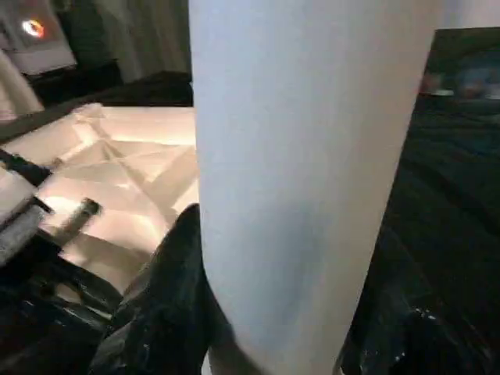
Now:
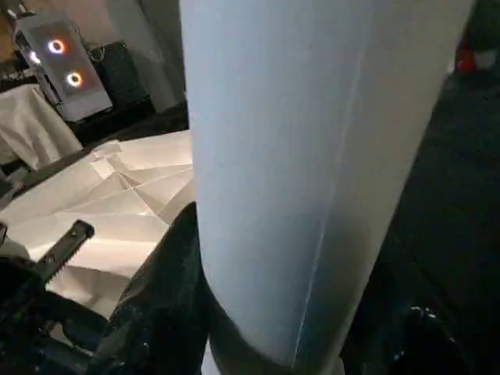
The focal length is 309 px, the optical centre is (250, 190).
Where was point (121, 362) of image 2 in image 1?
on the gripper
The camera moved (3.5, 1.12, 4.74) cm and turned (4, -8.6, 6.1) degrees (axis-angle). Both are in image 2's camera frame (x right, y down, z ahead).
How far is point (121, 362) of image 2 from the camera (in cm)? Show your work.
Match in image 1: it moves with the camera, so can't triangulate
Depth by eye ≈ 5.0 cm
